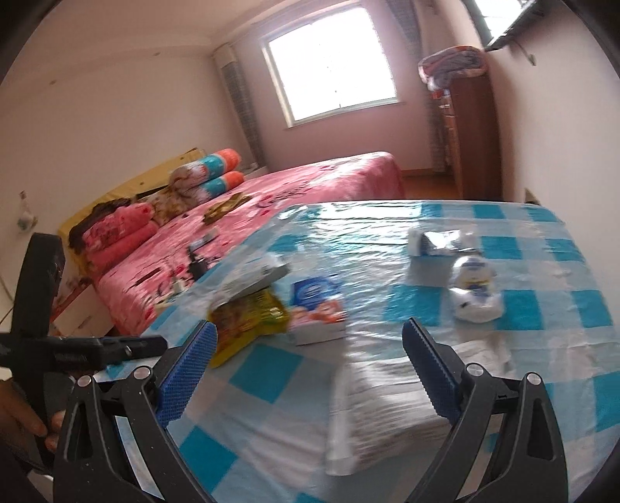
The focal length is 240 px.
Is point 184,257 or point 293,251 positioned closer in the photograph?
point 293,251

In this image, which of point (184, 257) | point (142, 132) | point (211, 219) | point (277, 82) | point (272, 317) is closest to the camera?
point (272, 317)

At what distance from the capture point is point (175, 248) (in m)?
1.07

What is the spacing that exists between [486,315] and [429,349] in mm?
137

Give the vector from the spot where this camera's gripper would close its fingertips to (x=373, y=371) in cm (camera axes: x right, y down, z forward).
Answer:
(4.5, 5.0, 3.1)

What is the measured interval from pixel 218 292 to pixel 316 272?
0.13 metres

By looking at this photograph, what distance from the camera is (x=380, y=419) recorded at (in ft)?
0.38

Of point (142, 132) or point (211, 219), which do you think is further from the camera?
point (142, 132)

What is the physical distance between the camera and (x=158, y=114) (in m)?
1.96

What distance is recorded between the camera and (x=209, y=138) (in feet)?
8.55

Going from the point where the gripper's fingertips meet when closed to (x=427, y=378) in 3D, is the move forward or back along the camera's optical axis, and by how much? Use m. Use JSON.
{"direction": "back", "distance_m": 0.052}

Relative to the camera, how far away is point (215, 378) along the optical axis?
0.20m

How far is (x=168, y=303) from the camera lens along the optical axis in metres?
0.49

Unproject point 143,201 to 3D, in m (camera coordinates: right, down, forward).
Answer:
(-1.522, -0.492, 1.717)

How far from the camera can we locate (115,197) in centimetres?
163.8

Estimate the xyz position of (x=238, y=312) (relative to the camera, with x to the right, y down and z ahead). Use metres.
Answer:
(-0.080, 0.061, 0.246)

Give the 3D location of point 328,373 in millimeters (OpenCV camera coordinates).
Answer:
(13, 99, 185)

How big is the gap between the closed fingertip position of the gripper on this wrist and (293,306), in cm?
10.4

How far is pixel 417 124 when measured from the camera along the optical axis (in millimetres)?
2082

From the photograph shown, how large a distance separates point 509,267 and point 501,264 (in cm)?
1.2

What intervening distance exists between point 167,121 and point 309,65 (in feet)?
5.98

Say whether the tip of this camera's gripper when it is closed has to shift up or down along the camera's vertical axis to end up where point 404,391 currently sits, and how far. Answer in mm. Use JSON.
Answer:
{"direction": "down", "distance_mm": 51}

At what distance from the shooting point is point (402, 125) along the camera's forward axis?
217.2 centimetres

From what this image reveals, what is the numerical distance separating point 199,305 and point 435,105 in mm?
2572

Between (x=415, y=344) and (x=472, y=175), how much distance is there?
1.62 meters

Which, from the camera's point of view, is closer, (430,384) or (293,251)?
(430,384)

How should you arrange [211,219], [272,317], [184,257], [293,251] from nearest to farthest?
[272,317] < [293,251] < [184,257] < [211,219]
